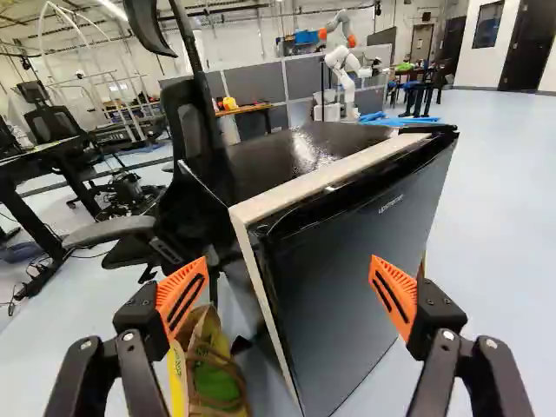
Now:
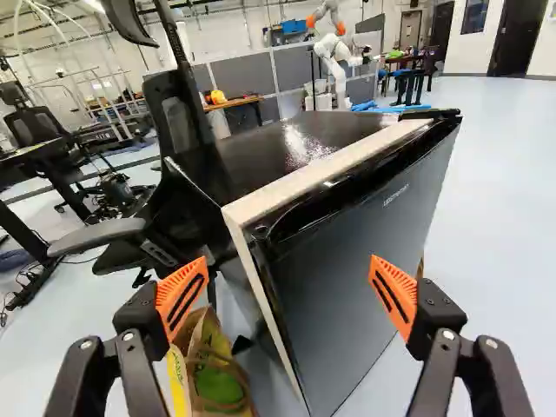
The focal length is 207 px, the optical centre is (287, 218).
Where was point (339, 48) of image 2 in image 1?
[349, 60]
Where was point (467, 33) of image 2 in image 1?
[478, 48]
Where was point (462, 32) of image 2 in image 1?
[473, 47]
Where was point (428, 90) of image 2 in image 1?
[437, 103]
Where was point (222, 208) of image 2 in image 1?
[229, 209]
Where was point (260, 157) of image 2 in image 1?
[266, 164]
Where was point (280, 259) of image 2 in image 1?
[278, 256]
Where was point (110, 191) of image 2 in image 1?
[122, 190]
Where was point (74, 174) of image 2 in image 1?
[87, 171]
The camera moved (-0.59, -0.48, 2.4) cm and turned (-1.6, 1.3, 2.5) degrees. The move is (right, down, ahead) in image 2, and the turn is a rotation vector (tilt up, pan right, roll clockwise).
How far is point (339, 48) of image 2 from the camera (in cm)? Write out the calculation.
In image 1: (349, 60)
Lens distortion: small
Corrected for the turn = (349, 60) rotated by (1.6, -1.3, -2.5) degrees = (338, 49)
Disparity in x = 338 - 339 = -1 px, too small to triangulate
Depth by eye ≈ 222.8 cm
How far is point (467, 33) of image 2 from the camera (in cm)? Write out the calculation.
In image 1: (478, 48)
Lens distortion: too large to triangulate
Depth by eye ≈ 539.0 cm
